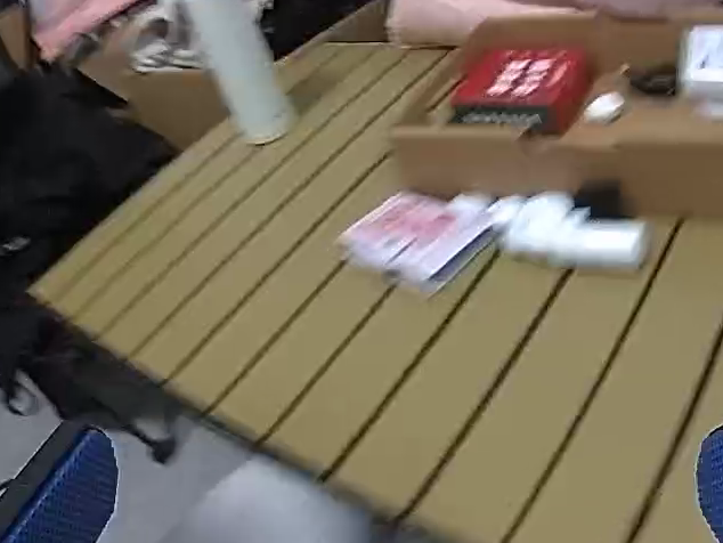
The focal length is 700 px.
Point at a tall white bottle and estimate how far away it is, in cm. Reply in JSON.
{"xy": [244, 65], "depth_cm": 72.1}
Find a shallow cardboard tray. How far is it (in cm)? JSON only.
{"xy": [695, 179], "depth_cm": 44.8}
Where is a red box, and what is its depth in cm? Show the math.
Location: (518, 82)
Edges: (452, 85), (590, 93)
Span in pixels = sqrt((590 - 452)**2 + (93 - 85)**2) = 138 px
Real span ~ 12.9 cm
Depth = focal length * real span / span in pixels = 700 * 12.9 / 138 = 65.4 cm
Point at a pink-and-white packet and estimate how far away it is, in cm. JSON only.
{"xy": [415, 236], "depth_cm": 52.7}
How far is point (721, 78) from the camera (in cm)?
53.4
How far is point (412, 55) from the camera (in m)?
0.843
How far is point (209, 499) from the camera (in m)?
0.409
